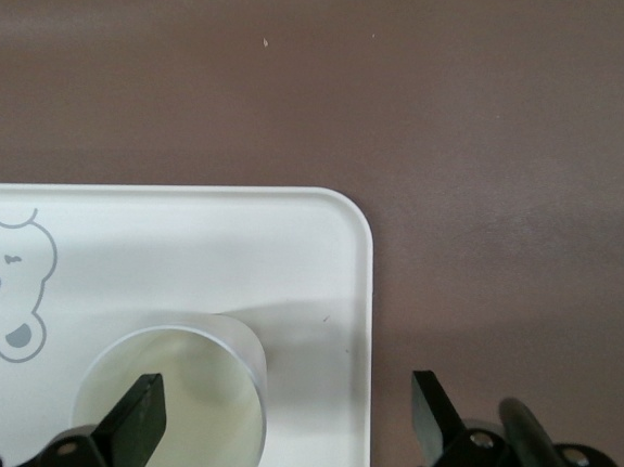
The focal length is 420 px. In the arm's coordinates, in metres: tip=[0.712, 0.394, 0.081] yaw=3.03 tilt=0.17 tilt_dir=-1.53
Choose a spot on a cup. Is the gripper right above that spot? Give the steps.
Cup: at (209, 362)
Where the gripper would land: (298, 336)
Offset right in the image: about -0.052 m
Offset up in the image: about -0.014 m
Image right, in the arm's axes = (cos(yaw), sin(yaw)) = (cos(3.03), sin(3.03)) = (-0.994, 0.111)
Image up, in the arm's axes = (-sin(yaw), cos(yaw)) = (-0.111, -0.994)
Move = offset right * image right + offset up * image up = -0.052 * (-0.994, 0.111) + (-0.014) * (-0.111, -0.994) = (0.053, 0.008) m
New position = tip + move = (0.712, 0.394) + (0.053, 0.008) = (0.765, 0.402) m
Distance to move = sqrt(0.053^2 + 0.008^2) = 0.054 m
Lined up (within 0.02 m)? 0.054 >= 0.02, so no
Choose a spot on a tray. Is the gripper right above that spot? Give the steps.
Tray: at (81, 267)
Where the gripper would land: (298, 336)
Offset right in the image: about -0.126 m
Offset up in the image: about 0.042 m
Image right, in the arm's axes = (cos(yaw), sin(yaw)) = (cos(3.03), sin(3.03)) = (-0.994, 0.111)
Image up, in the arm's axes = (-sin(yaw), cos(yaw)) = (-0.111, -0.994)
Move = offset right * image right + offset up * image up = -0.126 * (-0.994, 0.111) + 0.042 * (-0.111, -0.994) = (0.121, -0.056) m
New position = tip + move = (0.712, 0.394) + (0.121, -0.056) = (0.833, 0.338) m
Distance to move = sqrt(0.121^2 + (-0.056)^2) = 0.133 m
Lined up (within 0.02 m)? 0.133 >= 0.02, so no
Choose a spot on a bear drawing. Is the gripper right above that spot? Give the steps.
Bear drawing: at (10, 257)
Where the gripper would land: (298, 336)
Offset right in the image: about -0.169 m
Offset up in the image: about 0.048 m
Image right, in the arm's axes = (cos(yaw), sin(yaw)) = (cos(3.03), sin(3.03)) = (-0.994, 0.111)
Image up, in the arm's axes = (-sin(yaw), cos(yaw)) = (-0.111, -0.994)
Move = offset right * image right + offset up * image up = -0.169 * (-0.994, 0.111) + 0.048 * (-0.111, -0.994) = (0.163, -0.066) m
New position = tip + move = (0.712, 0.394) + (0.163, -0.066) = (0.875, 0.328) m
Distance to move = sqrt(0.163^2 + (-0.066)^2) = 0.176 m
Lined up (within 0.02 m)? 0.176 >= 0.02, so no
